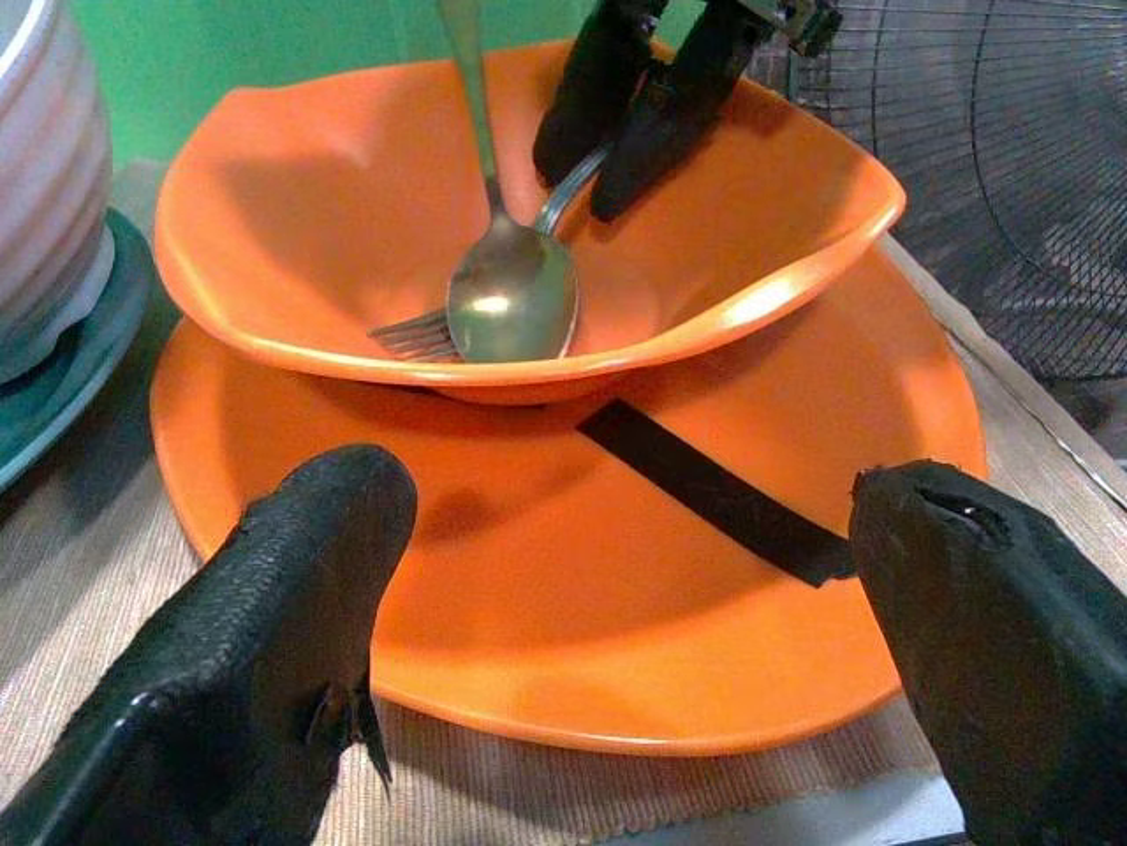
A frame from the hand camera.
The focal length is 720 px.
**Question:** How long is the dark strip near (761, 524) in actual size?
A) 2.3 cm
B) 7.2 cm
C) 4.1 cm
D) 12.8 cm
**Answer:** B)

